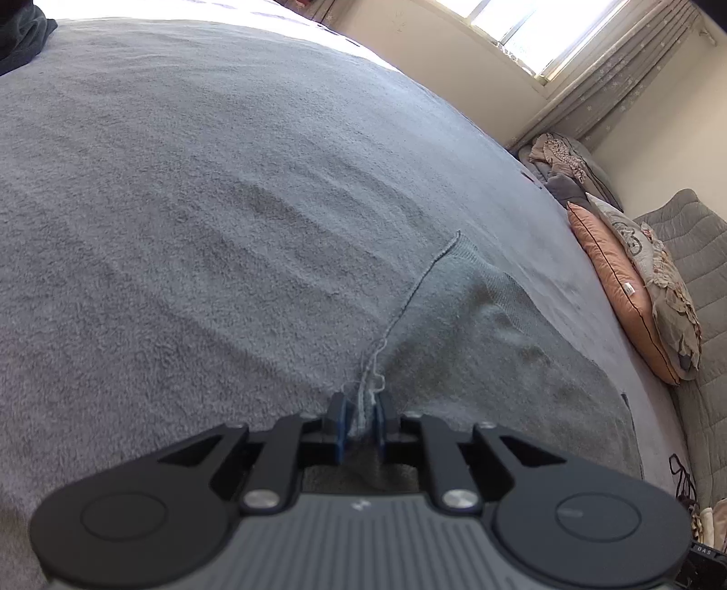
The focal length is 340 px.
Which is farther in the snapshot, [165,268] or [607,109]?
[607,109]

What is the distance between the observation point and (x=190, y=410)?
0.129 m

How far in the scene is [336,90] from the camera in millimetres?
483

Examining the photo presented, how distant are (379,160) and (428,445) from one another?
1.201 ft

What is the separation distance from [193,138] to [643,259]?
3.373ft

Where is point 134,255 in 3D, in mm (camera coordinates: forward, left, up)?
(148, 120, 34)

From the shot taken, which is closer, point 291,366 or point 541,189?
point 291,366

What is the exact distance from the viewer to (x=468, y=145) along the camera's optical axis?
78.3 cm

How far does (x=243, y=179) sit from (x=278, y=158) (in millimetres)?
55

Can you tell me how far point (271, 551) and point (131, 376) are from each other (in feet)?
0.371

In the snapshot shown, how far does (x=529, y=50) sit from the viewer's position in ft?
5.395

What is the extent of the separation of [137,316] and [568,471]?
17.2 centimetres

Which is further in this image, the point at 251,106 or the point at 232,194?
the point at 251,106

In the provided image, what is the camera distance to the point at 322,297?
205mm

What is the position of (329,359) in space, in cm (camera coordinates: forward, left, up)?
(18.2, 1.7, -2.1)

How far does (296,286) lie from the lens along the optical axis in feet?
0.652

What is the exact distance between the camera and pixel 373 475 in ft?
0.496

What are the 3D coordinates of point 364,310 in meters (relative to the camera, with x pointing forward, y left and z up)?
(0.217, -0.002, 0.006)

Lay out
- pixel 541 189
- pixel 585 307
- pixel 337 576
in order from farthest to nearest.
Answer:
pixel 541 189 > pixel 585 307 > pixel 337 576

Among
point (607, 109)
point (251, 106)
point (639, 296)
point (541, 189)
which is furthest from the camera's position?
point (607, 109)

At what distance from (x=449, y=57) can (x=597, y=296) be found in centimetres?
201.1

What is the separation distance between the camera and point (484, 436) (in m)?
0.084

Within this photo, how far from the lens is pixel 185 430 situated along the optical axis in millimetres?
123
